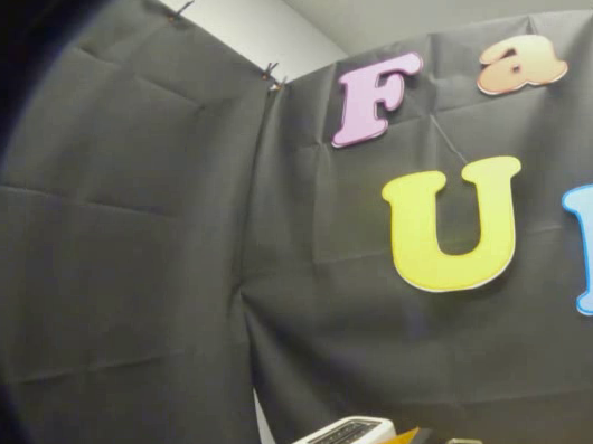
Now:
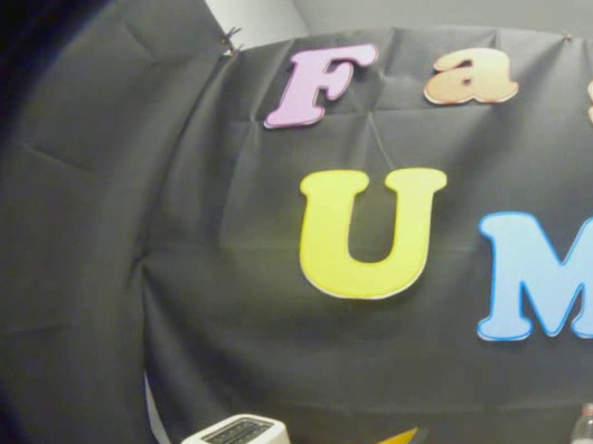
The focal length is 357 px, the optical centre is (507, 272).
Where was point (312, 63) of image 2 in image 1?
[362, 80]
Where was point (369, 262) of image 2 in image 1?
[460, 254]
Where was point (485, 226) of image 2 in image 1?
[567, 202]
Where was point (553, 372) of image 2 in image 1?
out of view
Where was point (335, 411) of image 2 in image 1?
[443, 404]
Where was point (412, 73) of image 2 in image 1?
[461, 71]
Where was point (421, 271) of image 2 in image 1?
[512, 255]
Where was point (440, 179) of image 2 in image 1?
[514, 164]
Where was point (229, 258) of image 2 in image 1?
[324, 271]
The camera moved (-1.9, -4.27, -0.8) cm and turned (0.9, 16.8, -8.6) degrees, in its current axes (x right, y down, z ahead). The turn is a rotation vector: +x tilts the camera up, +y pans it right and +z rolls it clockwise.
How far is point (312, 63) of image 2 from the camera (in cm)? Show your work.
Match in image 1: (362, 80)
Lens distortion: too large to triangulate
Depth by eye ~ 86.7 cm
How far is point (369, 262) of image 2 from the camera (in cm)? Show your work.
Match in image 1: (460, 254)
Lens distortion: too large to triangulate
Depth by eye ~ 75.4 cm
